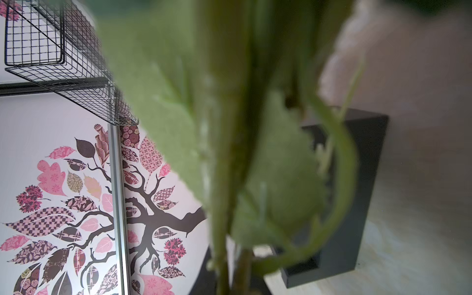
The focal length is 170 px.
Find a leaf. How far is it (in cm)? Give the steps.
Pixel: (41, 222)
Edge pixels: (36, 211), (45, 235)
Apparent span = sqrt((45 - 36)**2 + (235 - 211)**2) = 26 px
Real span ~ 8.4 cm
Distance from the camera = focal length * real span / apparent span = 170 * 8.4 / 26 = 54.9 cm
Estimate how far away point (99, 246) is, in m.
0.589
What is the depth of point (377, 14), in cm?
9.8
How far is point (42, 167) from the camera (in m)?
0.595
